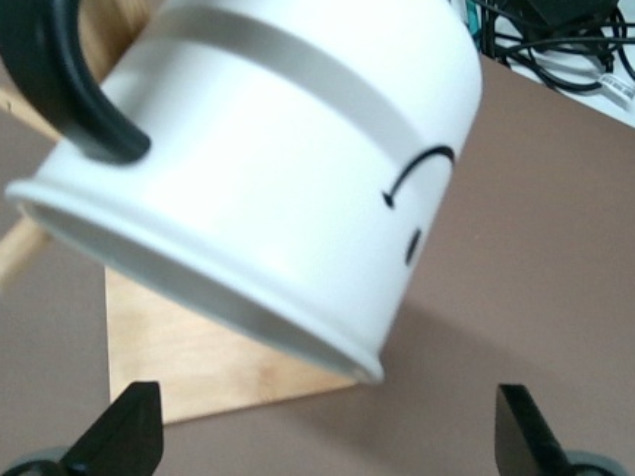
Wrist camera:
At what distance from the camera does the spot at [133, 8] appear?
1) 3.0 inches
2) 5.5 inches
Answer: 2)
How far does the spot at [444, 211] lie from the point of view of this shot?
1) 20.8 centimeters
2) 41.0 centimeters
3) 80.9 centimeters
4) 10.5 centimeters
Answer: 2)
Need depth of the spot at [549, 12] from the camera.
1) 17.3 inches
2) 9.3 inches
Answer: 1)
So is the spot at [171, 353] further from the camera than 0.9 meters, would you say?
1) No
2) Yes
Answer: 1)
